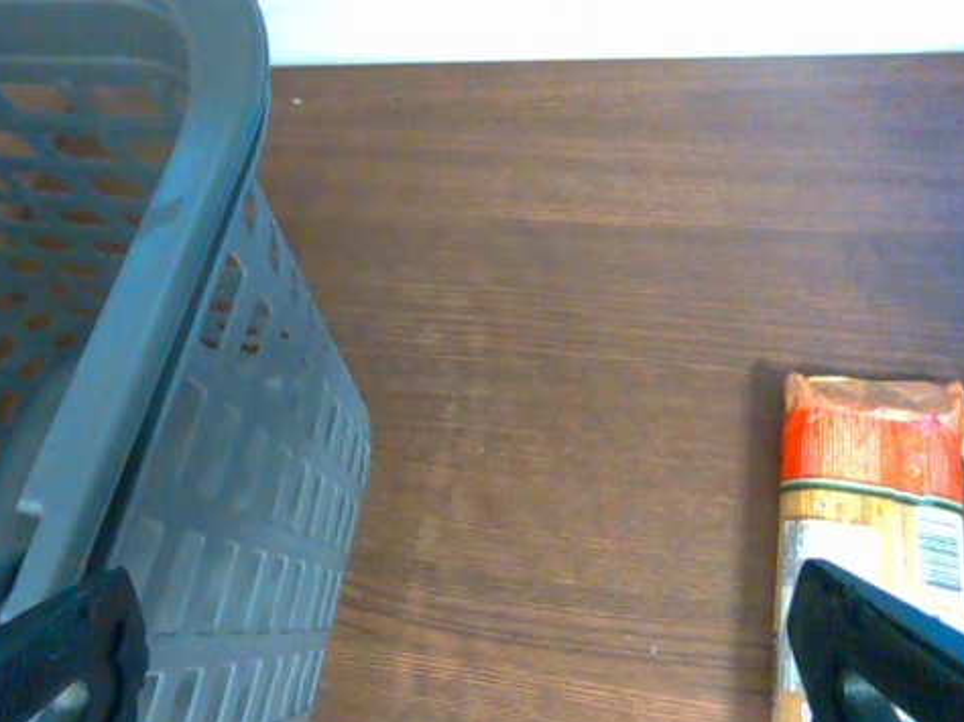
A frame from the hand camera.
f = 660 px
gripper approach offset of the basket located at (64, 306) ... 308 millimetres.
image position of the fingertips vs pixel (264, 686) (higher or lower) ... Higher.
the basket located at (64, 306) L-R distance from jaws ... Left 250 millimetres.
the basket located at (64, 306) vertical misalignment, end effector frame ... Down 71 millimetres.
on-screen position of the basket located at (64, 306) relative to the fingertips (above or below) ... Above.
